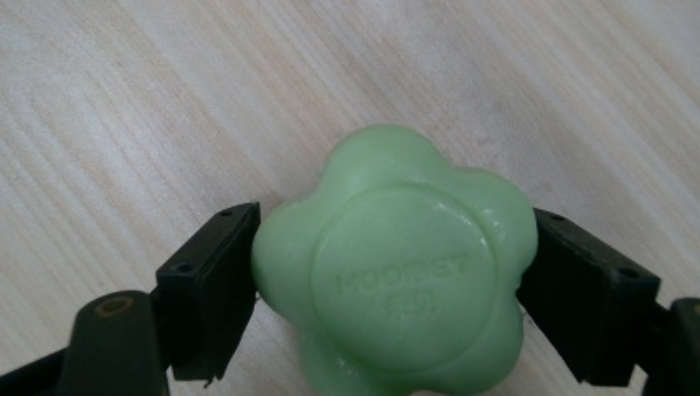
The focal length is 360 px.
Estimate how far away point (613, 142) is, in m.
0.111
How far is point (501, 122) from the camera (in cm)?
11.0
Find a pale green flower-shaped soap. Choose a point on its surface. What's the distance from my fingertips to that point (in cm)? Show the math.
Where the fingertips would meet: pixel (377, 218), depth: about 11.2 cm
Pale green flower-shaped soap: pixel (392, 254), depth: about 7.3 cm
Forward = object depth - fingertip depth = 7.3 - 11.2 = -3.9 cm
Right of the fingertips: about 0.0 cm
Down from the fingertips: about 0.5 cm
Distance = sqrt(forward^2 + right^2 + down^2) = sqrt((-3.9)^2 + 0.0^2 + 0.5^2) = 3.9 cm
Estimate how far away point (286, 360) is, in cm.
10.9
